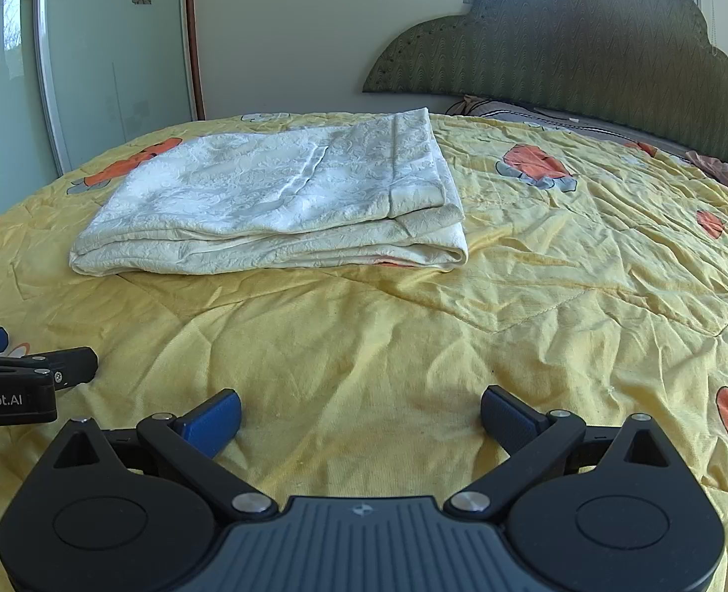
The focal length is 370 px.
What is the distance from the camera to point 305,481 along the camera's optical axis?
119mm

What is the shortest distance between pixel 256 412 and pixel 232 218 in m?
0.133

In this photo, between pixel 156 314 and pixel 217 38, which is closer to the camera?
pixel 156 314

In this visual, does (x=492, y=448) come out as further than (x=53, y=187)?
No

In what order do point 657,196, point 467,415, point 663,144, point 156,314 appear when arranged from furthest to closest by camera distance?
point 663,144, point 657,196, point 156,314, point 467,415

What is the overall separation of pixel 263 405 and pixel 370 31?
1465 millimetres

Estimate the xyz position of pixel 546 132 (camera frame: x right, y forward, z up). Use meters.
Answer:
(0.349, 0.605, 0.315)

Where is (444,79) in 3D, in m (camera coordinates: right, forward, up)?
(0.305, 1.218, 0.820)

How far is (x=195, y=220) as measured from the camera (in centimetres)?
21.4

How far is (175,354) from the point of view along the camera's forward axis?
6.35 inches

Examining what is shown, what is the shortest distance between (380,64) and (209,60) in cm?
71.8

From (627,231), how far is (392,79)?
123.2 centimetres

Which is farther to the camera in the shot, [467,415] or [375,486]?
[467,415]

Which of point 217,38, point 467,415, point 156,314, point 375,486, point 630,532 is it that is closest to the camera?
point 630,532

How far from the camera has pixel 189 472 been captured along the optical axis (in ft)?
0.207

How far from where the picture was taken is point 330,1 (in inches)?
43.12

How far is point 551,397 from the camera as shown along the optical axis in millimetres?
144

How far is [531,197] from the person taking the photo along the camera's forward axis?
1.055 ft

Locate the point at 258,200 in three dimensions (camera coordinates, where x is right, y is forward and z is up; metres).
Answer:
(-0.073, 0.246, 0.067)

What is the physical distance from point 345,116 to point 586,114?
1231 mm

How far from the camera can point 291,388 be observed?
0.149 m

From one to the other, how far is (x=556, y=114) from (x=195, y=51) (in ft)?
4.895

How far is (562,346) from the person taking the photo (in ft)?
0.544
